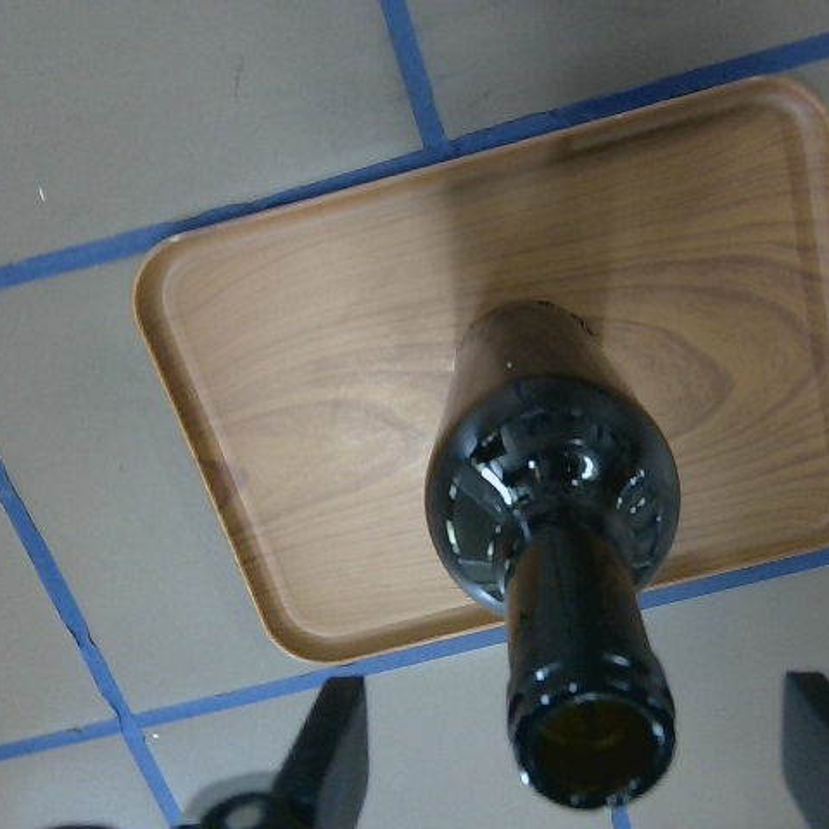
Q: Is the tray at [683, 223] leftward or rightward of the gripper?
A: I'm going with right.
Q: State the up/down offset of the tray from the gripper's pointing line in the end effector's frame. In cm, please.
A: About 12.0 centimeters up.
